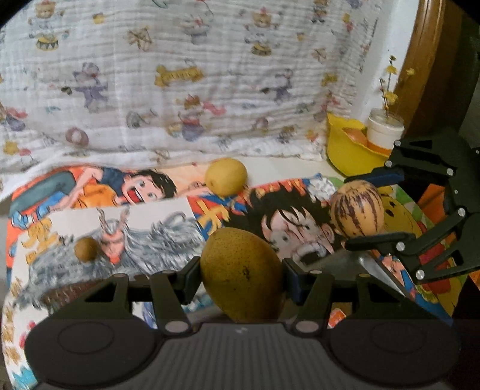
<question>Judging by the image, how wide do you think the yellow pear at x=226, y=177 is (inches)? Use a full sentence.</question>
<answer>The physical width of the yellow pear at x=226, y=177 comes out to 2.5 in.</answer>
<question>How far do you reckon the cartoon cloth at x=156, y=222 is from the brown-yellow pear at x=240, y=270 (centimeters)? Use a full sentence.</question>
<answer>A string stretched from the cartoon cloth at x=156, y=222 to the brown-yellow pear at x=240, y=270 would measure 17.7 cm.</answer>
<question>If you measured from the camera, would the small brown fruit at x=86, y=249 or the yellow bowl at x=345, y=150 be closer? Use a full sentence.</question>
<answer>The small brown fruit at x=86, y=249 and the yellow bowl at x=345, y=150 differ in depth, and the closer of them is the small brown fruit.</answer>
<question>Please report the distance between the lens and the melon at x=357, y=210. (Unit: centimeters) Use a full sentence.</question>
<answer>The distance between the lens and the melon at x=357, y=210 is 15.8 cm.</answer>
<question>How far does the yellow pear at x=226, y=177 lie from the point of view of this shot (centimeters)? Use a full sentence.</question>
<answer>The yellow pear at x=226, y=177 sits 30.1 cm from the camera.</answer>
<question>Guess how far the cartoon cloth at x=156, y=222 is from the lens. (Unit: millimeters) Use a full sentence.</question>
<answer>The cartoon cloth at x=156, y=222 lies at roughly 264 mm from the camera.</answer>
